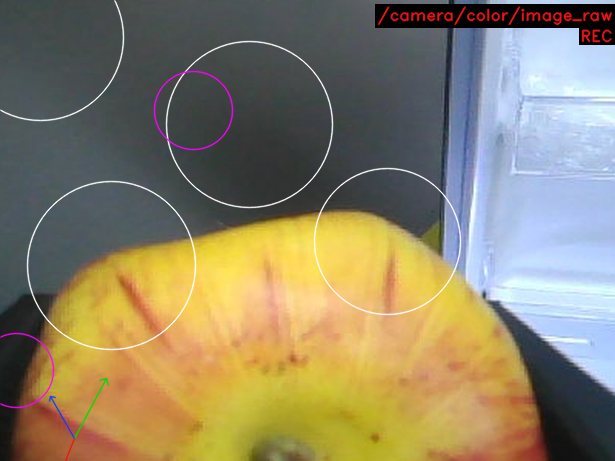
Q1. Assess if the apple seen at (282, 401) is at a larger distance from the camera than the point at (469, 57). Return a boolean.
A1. false

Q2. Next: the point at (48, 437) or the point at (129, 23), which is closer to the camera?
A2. the point at (48, 437)

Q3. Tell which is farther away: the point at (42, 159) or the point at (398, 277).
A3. the point at (42, 159)

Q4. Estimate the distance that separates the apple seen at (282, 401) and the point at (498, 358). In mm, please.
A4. about 26 mm

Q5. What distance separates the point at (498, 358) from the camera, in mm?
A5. about 92 mm

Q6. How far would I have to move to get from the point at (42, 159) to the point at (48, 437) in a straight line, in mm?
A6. about 1676 mm

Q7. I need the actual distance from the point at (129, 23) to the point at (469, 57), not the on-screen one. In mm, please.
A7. about 1530 mm

